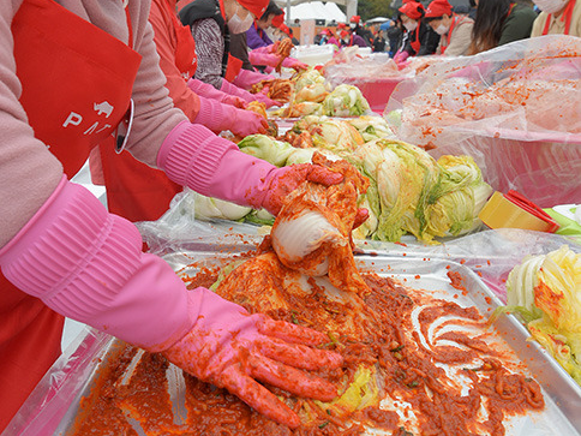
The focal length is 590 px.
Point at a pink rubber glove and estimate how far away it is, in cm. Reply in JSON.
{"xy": [156, 303], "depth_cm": 54.8}
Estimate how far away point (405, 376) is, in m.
0.68
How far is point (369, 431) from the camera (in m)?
0.61
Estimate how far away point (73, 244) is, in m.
0.50
